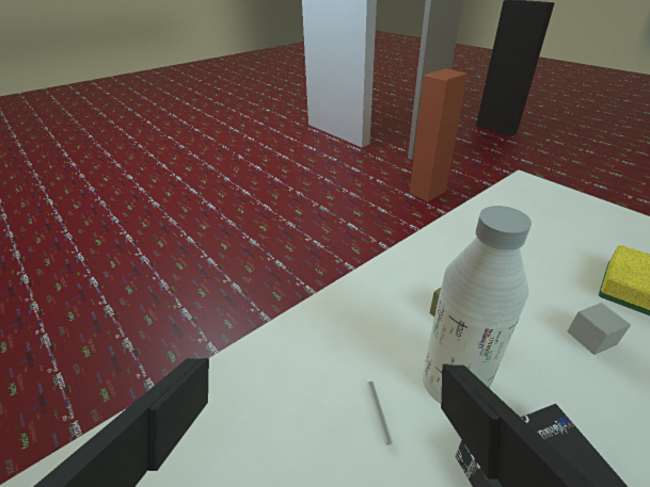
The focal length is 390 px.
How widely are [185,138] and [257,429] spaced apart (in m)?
2.596

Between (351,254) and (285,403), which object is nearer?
(285,403)

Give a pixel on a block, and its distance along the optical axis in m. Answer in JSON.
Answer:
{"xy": [598, 328], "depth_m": 0.348}

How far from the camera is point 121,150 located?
2457 mm

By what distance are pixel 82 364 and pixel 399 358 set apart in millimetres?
1185

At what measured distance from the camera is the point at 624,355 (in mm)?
358

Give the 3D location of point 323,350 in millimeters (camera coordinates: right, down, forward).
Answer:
(-1, 104, 373)

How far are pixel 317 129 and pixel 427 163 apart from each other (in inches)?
43.78

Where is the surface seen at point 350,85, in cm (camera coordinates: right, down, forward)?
(15.1, -92.2, 225.5)

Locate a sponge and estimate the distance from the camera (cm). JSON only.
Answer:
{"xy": [638, 282], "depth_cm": 39.4}

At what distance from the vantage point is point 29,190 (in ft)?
6.811

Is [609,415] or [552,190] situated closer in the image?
[609,415]

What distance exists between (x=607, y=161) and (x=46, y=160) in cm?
330.9

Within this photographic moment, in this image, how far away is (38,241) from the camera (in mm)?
1704

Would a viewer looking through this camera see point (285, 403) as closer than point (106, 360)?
Yes

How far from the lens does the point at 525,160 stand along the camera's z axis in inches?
87.02

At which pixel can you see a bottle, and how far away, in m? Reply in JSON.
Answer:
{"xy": [479, 299], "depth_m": 0.248}

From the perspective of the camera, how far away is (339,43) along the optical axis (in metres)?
2.183

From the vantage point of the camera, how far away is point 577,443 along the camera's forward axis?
0.270 meters

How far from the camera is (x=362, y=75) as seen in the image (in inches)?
84.69
